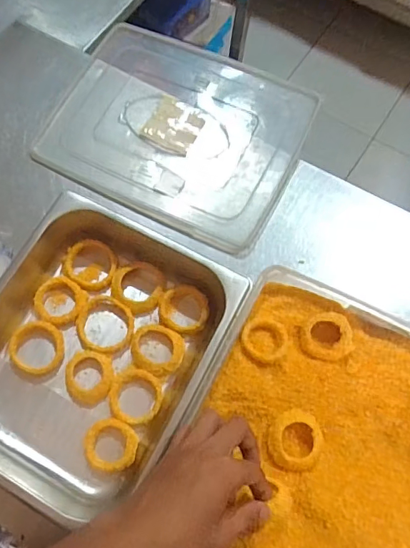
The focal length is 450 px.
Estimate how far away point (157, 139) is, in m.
0.66
